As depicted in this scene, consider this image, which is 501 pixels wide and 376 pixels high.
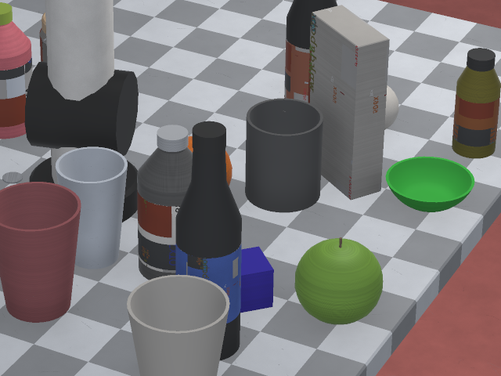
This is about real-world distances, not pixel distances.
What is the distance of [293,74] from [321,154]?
0.426 ft

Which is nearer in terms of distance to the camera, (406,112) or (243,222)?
(243,222)

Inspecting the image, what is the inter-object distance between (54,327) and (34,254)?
0.085 meters

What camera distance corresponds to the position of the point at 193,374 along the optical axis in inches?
69.55

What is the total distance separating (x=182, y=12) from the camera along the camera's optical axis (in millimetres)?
2482

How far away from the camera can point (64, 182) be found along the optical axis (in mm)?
1939

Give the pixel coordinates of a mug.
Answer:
[283,155]

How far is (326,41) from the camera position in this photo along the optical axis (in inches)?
81.42

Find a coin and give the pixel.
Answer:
(12, 177)

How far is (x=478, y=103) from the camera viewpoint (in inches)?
84.75

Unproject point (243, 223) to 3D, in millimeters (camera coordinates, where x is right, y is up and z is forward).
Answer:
(-7, -37, 2068)

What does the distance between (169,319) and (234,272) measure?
0.072 meters

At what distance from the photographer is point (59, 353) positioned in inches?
73.58

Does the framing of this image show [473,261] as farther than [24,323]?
Yes

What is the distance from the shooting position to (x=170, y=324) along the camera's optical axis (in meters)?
1.824

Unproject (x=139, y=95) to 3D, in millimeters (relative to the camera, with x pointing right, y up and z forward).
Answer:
(-127, 106, 2300)

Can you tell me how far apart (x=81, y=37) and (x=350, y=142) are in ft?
1.021

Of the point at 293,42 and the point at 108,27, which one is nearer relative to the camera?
the point at 108,27

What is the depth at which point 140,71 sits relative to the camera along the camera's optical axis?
92.46 inches
